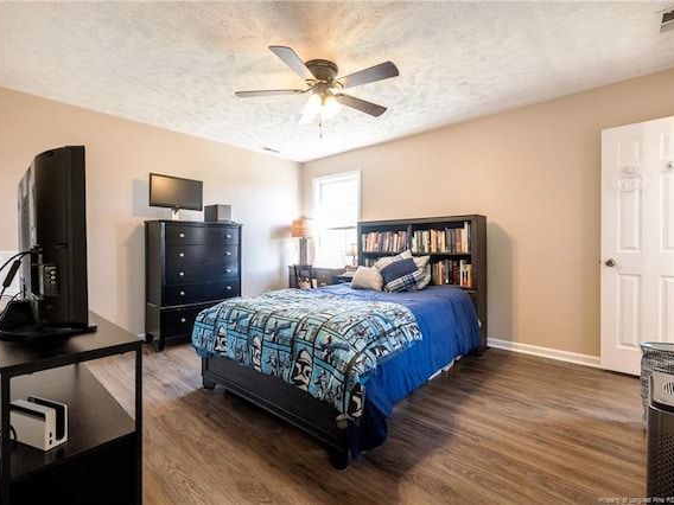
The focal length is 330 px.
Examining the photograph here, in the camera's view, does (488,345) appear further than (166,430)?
Yes

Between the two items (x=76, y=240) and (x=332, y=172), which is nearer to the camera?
(x=76, y=240)

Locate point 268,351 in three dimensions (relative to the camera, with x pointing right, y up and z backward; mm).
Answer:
(-406, -595, -2021)

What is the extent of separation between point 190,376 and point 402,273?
212 cm

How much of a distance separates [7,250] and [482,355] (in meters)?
4.54

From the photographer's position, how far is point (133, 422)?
1.25 m

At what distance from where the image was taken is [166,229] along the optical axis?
364 cm

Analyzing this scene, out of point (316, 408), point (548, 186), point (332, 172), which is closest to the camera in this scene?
point (316, 408)

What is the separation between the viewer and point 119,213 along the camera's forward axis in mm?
3747

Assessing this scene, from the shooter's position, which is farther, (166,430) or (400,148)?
(400,148)

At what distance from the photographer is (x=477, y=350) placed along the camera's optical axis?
129 inches

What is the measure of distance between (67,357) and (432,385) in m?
2.36

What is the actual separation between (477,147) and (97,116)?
4068mm

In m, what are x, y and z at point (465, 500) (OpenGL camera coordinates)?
(0.57, -1.10, -1.46)

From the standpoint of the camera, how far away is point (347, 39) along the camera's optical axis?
2.25 m

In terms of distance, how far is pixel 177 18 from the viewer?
6.88 ft

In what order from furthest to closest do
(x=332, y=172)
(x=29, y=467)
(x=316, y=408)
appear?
(x=332, y=172) > (x=316, y=408) > (x=29, y=467)

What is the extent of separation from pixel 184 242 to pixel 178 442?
2358mm

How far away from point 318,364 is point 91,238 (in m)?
3.11

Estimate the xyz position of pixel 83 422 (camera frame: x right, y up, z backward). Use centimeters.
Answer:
(-95, -64, -128)

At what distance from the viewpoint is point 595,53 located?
2433 mm

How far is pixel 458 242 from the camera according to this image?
352 cm

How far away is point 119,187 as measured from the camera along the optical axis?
3735 millimetres
